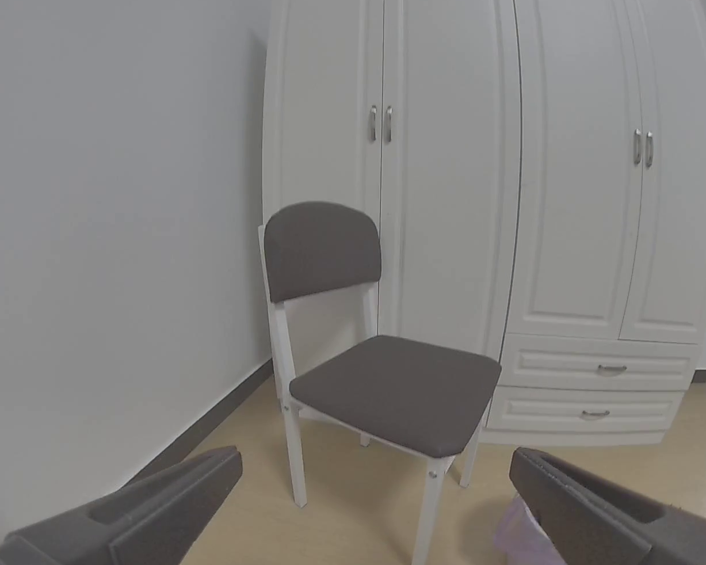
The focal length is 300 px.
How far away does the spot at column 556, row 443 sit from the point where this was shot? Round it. 85 cm
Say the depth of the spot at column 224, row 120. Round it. 100 cm
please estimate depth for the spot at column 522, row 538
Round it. 39 cm
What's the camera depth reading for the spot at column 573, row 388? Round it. 80 cm
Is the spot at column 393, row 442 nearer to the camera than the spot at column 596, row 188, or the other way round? the spot at column 393, row 442
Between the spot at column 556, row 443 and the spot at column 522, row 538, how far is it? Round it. 63 cm
